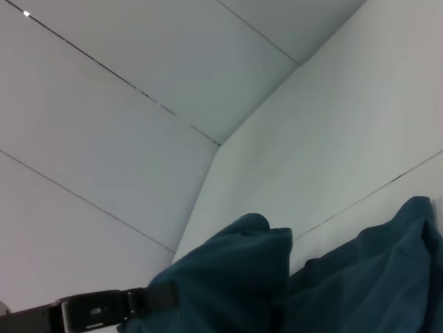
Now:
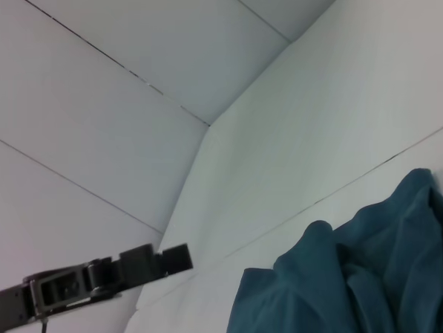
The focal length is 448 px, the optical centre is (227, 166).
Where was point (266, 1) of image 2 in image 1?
[274, 25]
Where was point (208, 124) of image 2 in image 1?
[219, 144]
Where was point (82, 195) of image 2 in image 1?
[94, 214]
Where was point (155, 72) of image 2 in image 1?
[166, 93]
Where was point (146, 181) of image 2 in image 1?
[157, 200]
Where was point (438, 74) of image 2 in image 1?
[440, 100]
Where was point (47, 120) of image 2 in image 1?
[62, 140]
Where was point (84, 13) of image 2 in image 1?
[99, 36]
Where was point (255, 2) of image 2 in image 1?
[264, 26]
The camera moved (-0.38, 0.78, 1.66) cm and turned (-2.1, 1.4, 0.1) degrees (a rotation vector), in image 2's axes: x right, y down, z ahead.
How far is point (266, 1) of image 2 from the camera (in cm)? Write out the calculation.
Same point in image 1: (274, 25)
Lens distortion: small
Corrected for the turn = (274, 25) rotated by (2.1, -1.4, -0.1) degrees = (263, 7)
Parallax in y = 7 - 1 = 6 px, too small to triangulate
Estimated depth: about 104.6 cm
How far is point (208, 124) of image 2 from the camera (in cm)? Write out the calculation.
Same point in image 1: (219, 144)
Lens distortion: small
Corrected for the turn = (219, 144) rotated by (2.1, -1.4, -0.1) degrees = (208, 128)
Parallax in y = 128 - 124 = 4 px, too small to triangulate
Estimated depth: about 138.4 cm
